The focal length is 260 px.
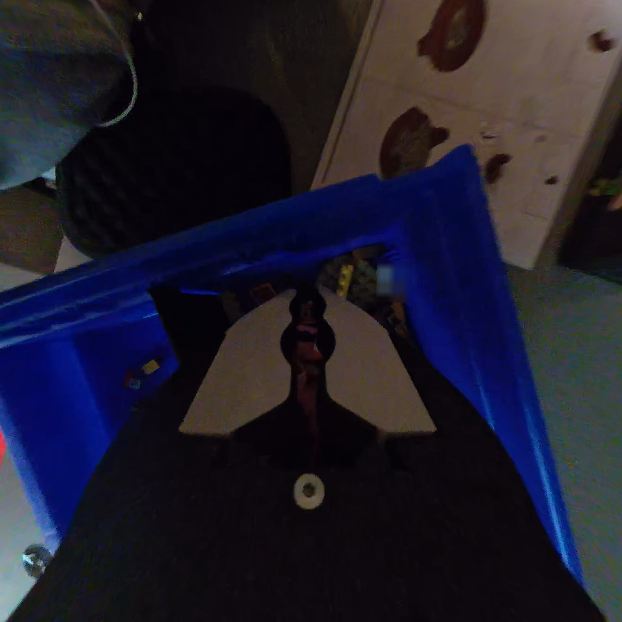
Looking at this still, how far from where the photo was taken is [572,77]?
0.183 m

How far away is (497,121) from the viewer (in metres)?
0.189

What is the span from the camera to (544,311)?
0.638 feet

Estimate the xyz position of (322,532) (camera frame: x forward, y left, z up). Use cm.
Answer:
(4.4, -0.2, -3.7)

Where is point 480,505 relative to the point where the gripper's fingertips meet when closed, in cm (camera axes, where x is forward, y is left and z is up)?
(-9.3, -3.4, -4.8)

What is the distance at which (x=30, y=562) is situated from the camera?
23.8 centimetres

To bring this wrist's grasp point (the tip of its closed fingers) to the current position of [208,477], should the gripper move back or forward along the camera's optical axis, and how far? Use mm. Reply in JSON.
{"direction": "back", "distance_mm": 92}

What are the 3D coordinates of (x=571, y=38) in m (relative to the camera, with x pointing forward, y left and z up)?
(0.182, -0.181, 0.189)

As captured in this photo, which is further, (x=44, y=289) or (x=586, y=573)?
(x=586, y=573)

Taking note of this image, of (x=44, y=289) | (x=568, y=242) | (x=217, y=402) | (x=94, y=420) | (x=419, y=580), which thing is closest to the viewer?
(x=419, y=580)

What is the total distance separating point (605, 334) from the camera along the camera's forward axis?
19.2cm

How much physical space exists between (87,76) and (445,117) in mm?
235

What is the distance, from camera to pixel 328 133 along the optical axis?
7.88 inches

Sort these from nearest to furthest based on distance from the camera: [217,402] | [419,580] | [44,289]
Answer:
[419,580] < [217,402] < [44,289]

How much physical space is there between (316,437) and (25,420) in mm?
197

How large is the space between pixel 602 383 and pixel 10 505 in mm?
508

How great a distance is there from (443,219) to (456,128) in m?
0.131

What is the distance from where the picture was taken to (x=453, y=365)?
14.8cm

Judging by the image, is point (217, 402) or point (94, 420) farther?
point (94, 420)

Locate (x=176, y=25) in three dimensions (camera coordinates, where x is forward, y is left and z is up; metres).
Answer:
(0.205, 0.106, 0.224)

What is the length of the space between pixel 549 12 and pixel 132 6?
293 millimetres

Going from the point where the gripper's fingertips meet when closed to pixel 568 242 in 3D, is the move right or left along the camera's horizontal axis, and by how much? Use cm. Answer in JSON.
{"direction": "right", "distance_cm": 18.5}

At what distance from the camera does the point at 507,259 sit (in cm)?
19.5

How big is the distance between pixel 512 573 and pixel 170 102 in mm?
280

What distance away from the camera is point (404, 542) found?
43mm

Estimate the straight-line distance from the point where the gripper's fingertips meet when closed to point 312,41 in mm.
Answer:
201
